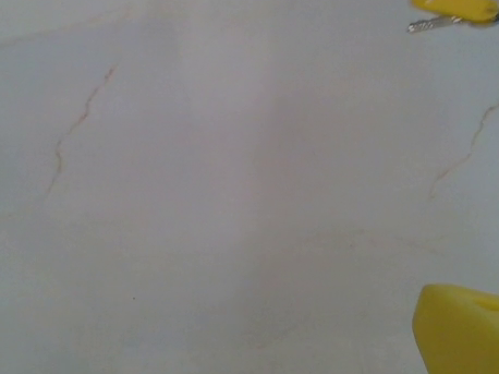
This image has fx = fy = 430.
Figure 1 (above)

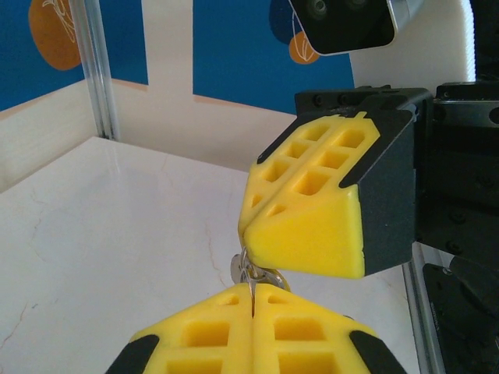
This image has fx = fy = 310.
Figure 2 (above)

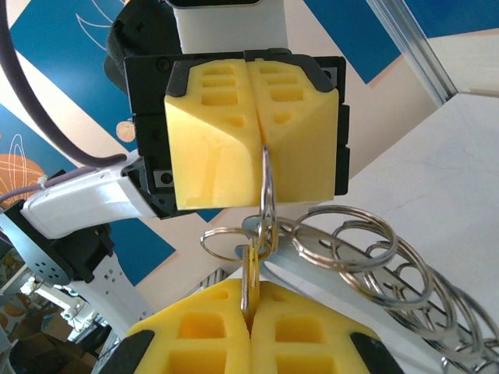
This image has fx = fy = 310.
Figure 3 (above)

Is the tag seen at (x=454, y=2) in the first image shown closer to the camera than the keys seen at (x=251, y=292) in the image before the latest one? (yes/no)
no
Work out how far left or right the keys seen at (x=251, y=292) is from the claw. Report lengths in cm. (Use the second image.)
left 0.1 cm
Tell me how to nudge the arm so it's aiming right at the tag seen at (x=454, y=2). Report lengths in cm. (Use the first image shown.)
right 15.5 cm, up 4.0 cm
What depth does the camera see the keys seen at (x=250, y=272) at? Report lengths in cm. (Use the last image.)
7.6 cm
